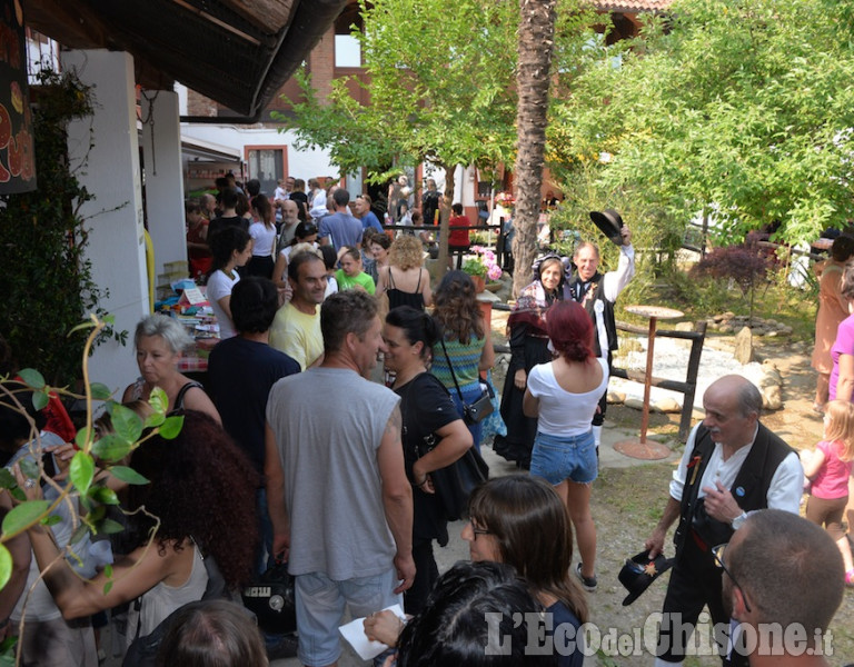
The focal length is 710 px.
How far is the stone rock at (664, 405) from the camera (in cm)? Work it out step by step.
Edge pixels: (651, 405), (680, 404)
Actual span ≈ 31.9 cm
Apparent span = √((680 − 651)² + (405 − 404)²) = 29 px
Depth = focal length × actual span / apparent span = 710 × 31.9 / 29 = 781.0 cm
